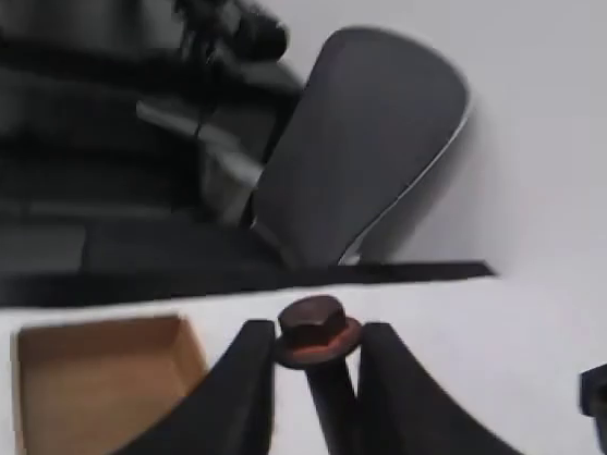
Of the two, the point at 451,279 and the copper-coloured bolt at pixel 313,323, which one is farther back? That would be the point at 451,279.
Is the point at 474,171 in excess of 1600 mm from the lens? nope
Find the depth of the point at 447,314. I'd estimate 77.3 cm.
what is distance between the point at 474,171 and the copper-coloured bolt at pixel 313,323 I'd say 94.5 cm.
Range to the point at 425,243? I'd estimate 109.4 cm.
